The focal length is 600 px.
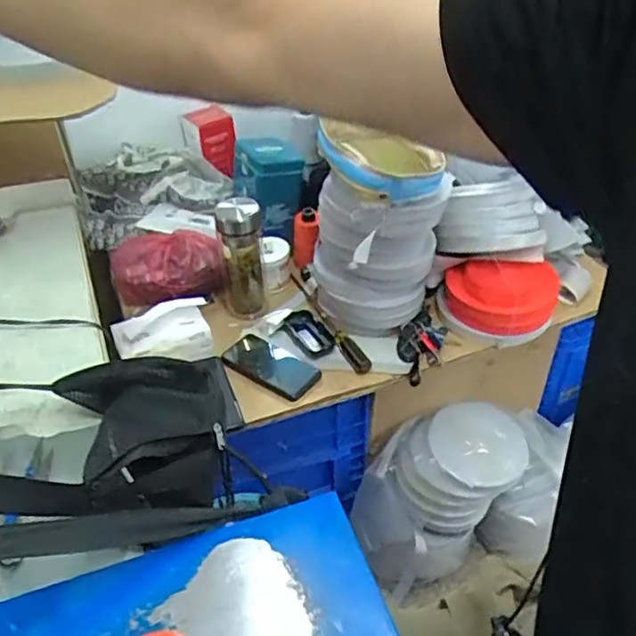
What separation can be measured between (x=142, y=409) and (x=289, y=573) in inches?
8.01

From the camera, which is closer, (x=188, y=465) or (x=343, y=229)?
(x=188, y=465)

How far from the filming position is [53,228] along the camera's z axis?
90.0 centimetres

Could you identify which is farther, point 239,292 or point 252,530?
point 239,292

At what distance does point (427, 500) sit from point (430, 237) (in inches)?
18.22

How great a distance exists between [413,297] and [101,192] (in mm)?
685

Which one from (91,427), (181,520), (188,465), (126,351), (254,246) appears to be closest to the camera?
(181,520)

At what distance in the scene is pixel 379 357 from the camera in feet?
3.397

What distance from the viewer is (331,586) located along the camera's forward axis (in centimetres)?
40.6

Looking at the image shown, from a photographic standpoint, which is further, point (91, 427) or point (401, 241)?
point (401, 241)

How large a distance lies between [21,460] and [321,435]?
612 mm

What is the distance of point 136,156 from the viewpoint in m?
1.308

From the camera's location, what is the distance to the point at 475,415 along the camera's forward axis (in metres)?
1.165

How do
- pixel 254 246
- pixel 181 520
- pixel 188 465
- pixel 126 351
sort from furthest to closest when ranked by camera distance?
pixel 254 246, pixel 126 351, pixel 188 465, pixel 181 520

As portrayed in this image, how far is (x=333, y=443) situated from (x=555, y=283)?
0.478 meters

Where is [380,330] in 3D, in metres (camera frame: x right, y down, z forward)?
(0.109, 0.021, 1.054)

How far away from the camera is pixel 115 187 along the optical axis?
1.277 meters

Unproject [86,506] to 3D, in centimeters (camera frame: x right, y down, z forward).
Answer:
(-16.4, 13.4, 43.0)

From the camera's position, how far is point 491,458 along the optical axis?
1.076m

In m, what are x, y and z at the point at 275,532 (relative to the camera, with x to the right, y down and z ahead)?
(-0.030, 0.154, 0.435)

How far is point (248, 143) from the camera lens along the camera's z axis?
1.247 m

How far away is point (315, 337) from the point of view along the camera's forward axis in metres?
1.080

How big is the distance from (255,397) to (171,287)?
306 mm
